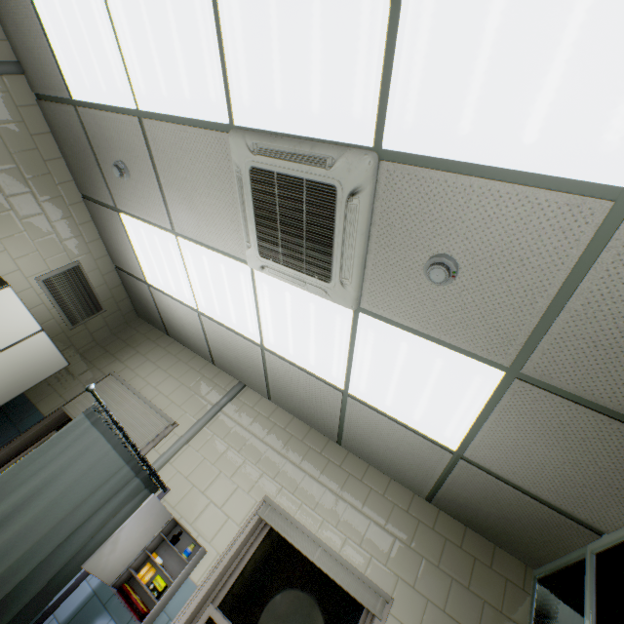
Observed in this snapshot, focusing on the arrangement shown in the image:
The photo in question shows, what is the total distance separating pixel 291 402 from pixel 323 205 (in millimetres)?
2449

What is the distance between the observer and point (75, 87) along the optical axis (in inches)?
106

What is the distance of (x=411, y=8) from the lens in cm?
119

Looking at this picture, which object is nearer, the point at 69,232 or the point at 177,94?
the point at 177,94

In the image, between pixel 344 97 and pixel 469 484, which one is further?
pixel 469 484

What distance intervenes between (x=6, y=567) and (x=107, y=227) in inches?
133

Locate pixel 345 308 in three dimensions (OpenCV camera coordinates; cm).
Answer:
(24, -2, 226)

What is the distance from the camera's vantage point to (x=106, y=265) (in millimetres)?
4387

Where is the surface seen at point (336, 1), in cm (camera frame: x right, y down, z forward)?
(10, -130, 131)

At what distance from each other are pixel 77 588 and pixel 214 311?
8.50 feet

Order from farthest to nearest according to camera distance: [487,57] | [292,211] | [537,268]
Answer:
[292,211] > [537,268] > [487,57]

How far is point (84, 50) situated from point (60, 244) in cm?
231

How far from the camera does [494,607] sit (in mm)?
2492

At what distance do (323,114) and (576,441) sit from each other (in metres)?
2.27

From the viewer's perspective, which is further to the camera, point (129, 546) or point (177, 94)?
point (129, 546)

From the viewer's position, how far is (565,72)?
1053 millimetres

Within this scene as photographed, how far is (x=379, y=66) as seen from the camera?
1.35 metres

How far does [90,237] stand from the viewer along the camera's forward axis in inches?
161

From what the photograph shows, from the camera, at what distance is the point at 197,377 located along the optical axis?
420cm

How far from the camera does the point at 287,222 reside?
6.70ft

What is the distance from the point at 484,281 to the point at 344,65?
122cm

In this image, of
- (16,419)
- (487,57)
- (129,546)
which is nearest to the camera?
(487,57)

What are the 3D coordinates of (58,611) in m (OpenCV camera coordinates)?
(-2.00, 2.36, 2.46)
